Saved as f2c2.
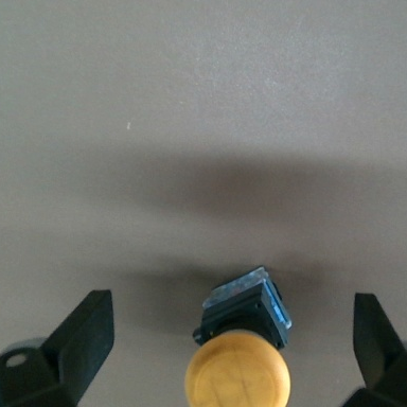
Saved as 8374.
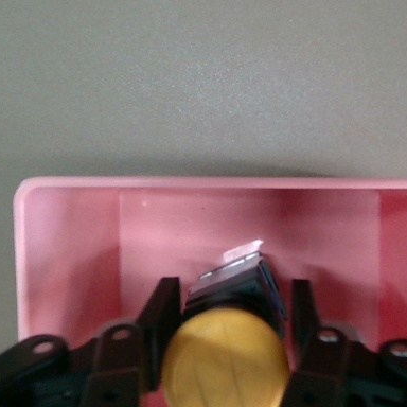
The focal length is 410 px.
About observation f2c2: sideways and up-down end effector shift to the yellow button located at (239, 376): 0.2 cm to the right and 1.6 cm down
